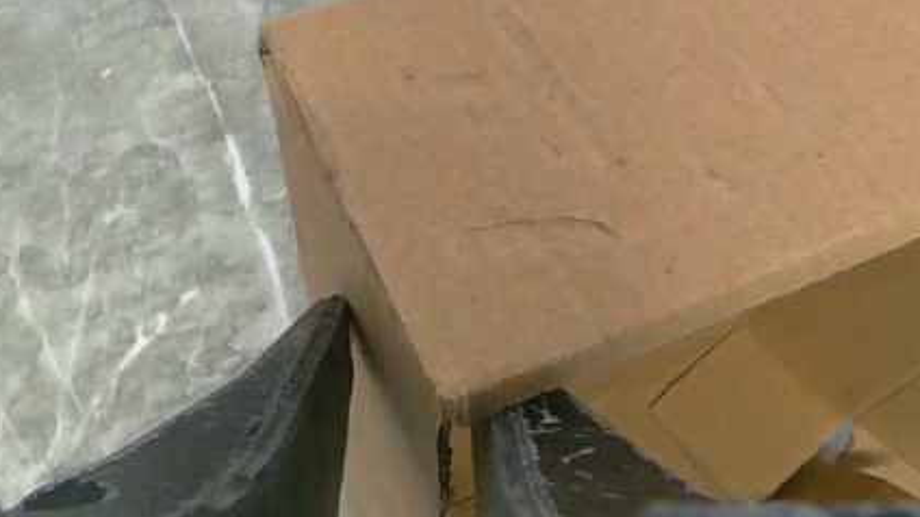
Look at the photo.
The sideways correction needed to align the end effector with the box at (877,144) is 6 cm right.
